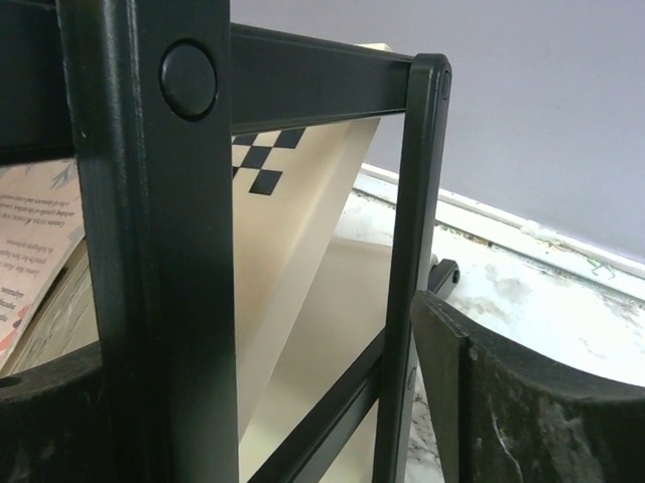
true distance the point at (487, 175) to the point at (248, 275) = 27.6 centimetres
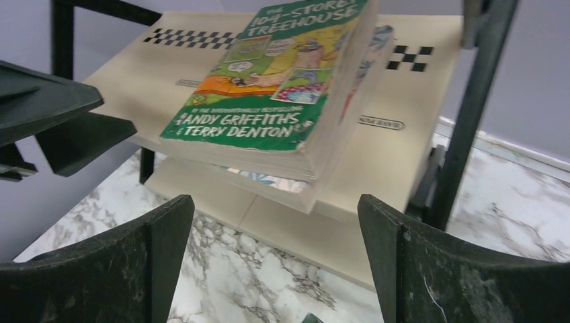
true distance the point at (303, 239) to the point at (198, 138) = 25.6 centimetres
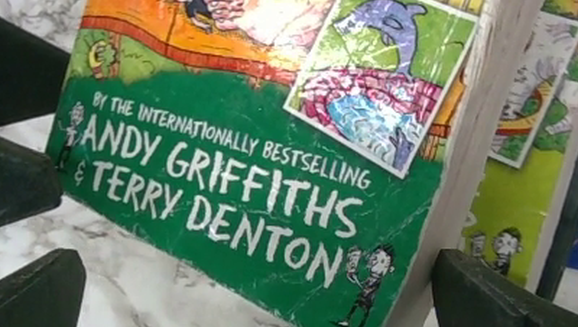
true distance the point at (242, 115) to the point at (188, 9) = 3.5 centimetres
